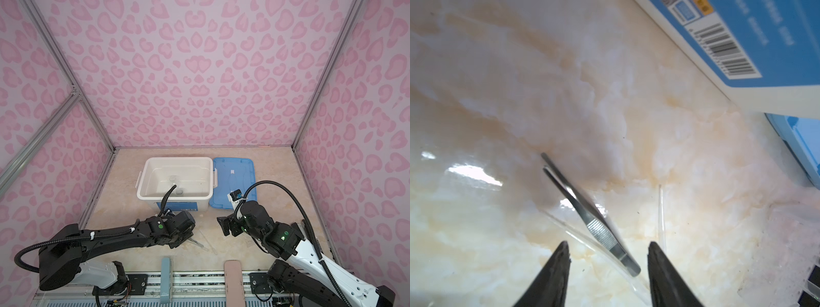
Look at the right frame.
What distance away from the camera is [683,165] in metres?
0.153

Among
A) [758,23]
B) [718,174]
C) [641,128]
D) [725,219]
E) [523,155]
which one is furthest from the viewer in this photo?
[725,219]

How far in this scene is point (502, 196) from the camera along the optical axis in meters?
0.102

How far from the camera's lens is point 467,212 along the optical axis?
0.316ft

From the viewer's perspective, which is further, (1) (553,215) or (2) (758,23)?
(1) (553,215)

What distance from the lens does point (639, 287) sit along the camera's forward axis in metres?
0.170

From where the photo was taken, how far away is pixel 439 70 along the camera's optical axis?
0.254 ft

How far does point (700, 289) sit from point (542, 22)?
289mm

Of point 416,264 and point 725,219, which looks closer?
point 416,264

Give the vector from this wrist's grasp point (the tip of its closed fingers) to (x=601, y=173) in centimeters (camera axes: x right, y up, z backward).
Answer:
(-0.5, 3.7, -3.0)

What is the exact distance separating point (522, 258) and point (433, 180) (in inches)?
2.74

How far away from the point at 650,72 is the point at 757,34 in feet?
0.184

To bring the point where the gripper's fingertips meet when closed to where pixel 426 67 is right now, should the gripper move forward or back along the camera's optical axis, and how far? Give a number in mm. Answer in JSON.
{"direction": "back", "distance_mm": 19}

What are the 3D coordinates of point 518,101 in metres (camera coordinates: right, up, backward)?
(-0.054, 0.027, -0.093)

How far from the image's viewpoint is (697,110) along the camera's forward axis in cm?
14.3

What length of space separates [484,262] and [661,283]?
0.360 ft

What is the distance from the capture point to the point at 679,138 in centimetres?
14.3

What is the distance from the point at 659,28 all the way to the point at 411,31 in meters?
0.129

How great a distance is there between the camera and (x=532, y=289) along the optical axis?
0.062m

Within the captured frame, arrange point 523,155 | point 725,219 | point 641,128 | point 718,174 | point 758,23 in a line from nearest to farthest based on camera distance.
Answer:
point 758,23, point 523,155, point 641,128, point 718,174, point 725,219

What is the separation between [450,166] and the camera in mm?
88

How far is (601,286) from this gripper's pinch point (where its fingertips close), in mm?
82

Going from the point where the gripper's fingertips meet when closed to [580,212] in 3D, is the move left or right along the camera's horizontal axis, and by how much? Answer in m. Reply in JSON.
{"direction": "left", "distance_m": 0.020}

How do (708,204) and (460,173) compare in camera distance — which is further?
(708,204)

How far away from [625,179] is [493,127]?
0.299ft

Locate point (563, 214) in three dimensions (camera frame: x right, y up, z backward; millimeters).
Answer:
(-37, -40, -120)

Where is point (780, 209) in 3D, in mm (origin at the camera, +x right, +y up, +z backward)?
(214, -68, -233)
